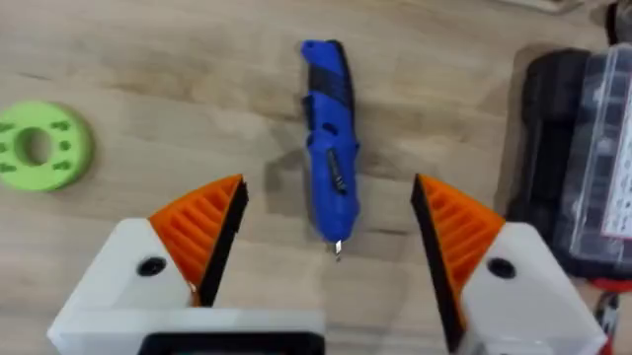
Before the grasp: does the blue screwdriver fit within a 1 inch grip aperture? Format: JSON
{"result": false}
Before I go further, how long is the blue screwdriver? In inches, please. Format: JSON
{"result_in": 8.6}
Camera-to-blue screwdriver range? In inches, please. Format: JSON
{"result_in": 14.4}
